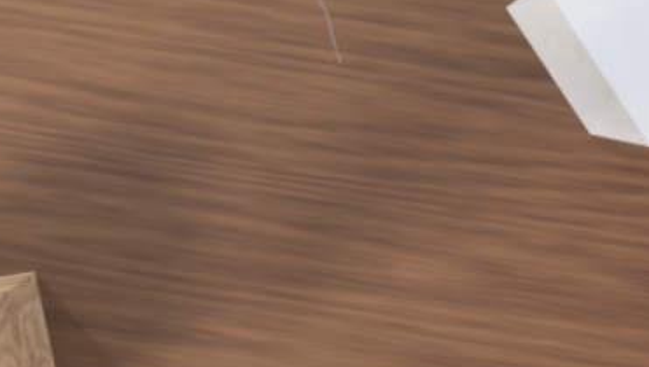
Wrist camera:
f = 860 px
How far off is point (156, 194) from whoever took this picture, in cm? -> 17.2cm
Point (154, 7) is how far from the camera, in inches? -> 6.6in
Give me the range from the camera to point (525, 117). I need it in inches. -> 6.8in
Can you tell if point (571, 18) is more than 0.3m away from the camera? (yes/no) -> No
